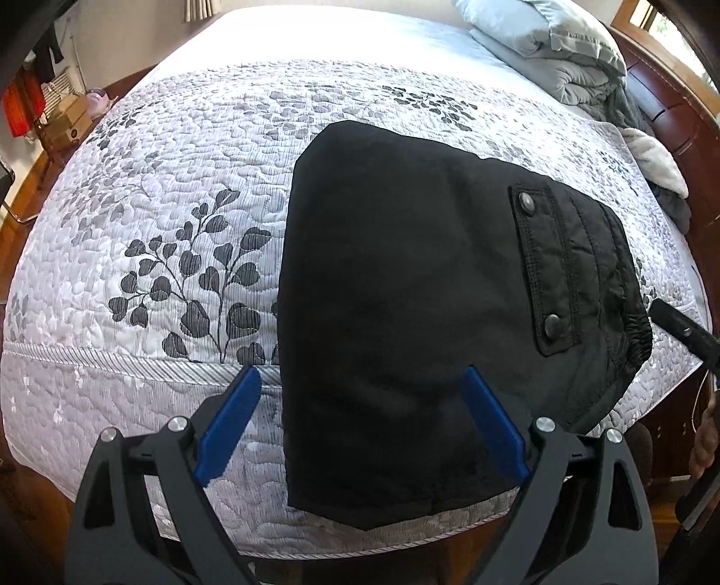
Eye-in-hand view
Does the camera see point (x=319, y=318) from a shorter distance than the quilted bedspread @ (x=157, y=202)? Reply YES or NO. YES
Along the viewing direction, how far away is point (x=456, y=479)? Depth: 12.2 cm.
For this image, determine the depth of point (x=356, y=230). Roughly 15.2 cm from the viewpoint.
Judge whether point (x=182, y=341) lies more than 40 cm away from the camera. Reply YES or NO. NO
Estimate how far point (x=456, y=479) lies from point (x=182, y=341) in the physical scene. approx 21.0 cm
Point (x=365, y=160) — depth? Close to 16.6 cm.
